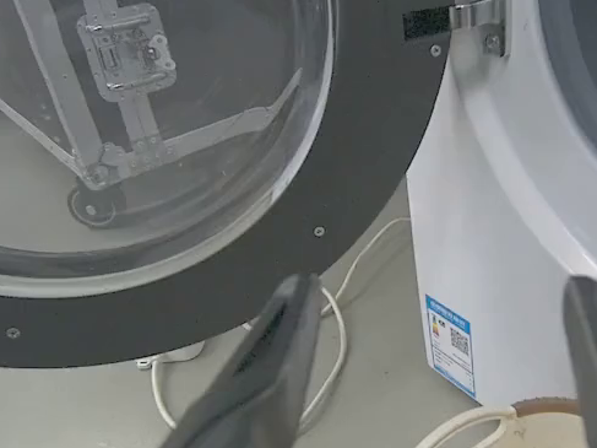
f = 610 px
The door at (369, 130) is at a depth of 41.7 centimeters.
The spot at (121, 370) is at a depth of 87.0 centimeters.
The spot at (54, 446) is at a depth of 77.0 centimeters.
The spot at (221, 446) is at a depth of 7.8 centimeters.
The spot at (334, 340) is at a depth of 81.7 centimeters.
The spot at (7, 440) is at a depth of 79.7 centimeters.
The scene depth at the spot at (193, 312) is 44.8 centimeters.
